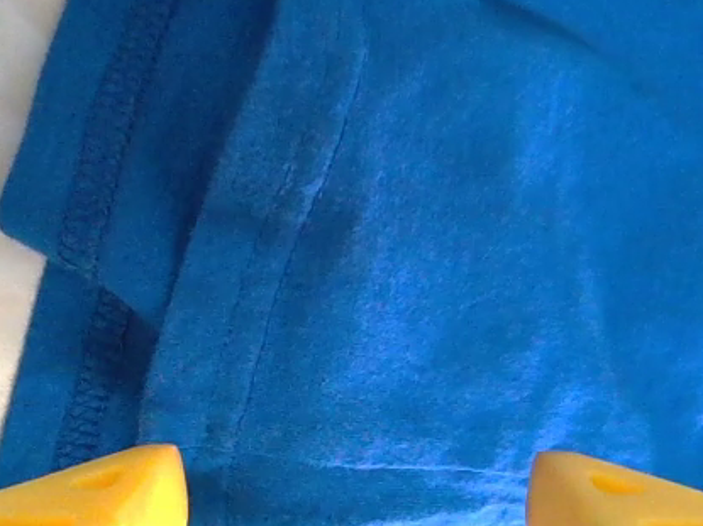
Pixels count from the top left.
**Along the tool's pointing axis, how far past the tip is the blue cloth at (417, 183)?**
about 6.7 centimeters

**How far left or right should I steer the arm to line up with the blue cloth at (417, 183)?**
1.3 centimeters right

